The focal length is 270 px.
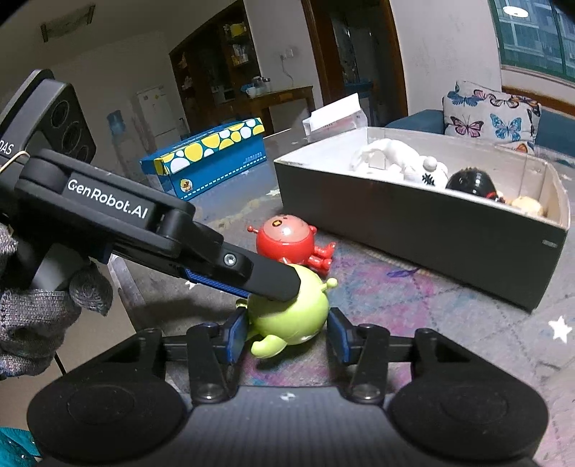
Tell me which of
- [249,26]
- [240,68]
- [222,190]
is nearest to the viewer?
[222,190]

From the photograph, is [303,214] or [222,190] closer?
[303,214]

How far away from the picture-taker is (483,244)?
5.85 inches

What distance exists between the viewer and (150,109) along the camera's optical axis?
3.509 meters

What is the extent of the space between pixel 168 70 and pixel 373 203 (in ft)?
16.997

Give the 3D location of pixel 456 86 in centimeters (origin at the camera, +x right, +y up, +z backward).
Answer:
(113.4, 108.5, -127.1)

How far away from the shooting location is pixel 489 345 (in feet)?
0.432

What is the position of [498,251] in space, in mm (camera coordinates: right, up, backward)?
(146, -2, -142)

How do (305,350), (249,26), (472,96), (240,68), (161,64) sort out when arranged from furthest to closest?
1. (161,64)
2. (240,68)
3. (249,26)
4. (472,96)
5. (305,350)

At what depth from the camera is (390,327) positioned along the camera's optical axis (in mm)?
168

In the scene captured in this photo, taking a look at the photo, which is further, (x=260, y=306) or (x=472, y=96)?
(x=472, y=96)

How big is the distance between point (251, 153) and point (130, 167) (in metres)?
4.379

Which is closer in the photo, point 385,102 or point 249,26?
point 249,26

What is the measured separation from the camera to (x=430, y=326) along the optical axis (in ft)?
0.524

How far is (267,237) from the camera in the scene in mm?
209

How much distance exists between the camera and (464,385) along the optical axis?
0.049 meters

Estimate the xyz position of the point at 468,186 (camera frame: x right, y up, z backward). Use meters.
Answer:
(0.166, 0.057, -0.198)

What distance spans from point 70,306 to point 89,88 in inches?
195.50

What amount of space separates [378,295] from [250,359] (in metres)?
0.106

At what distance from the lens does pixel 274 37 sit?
218.7 centimetres

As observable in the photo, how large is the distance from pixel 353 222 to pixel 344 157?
0.161 metres

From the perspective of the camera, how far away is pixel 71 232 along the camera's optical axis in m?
0.101

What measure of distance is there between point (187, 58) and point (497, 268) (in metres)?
4.814
